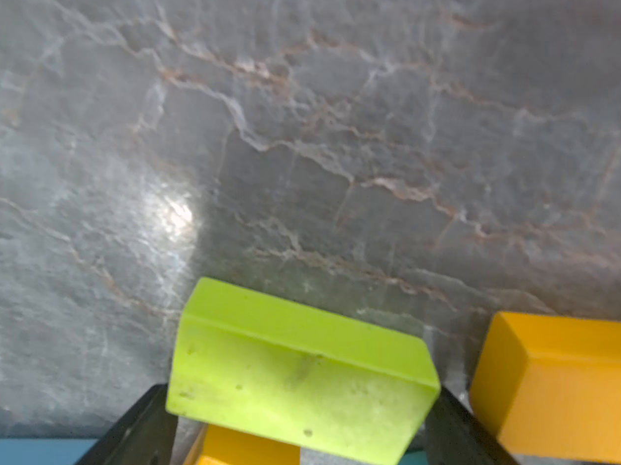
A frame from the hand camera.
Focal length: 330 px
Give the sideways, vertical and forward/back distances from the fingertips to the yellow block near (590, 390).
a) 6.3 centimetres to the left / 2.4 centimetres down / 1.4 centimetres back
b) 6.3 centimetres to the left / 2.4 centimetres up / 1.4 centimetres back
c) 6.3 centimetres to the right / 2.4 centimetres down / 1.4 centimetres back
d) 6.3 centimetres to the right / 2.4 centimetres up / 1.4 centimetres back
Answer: d)
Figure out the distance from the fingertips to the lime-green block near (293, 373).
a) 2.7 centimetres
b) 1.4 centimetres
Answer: a)
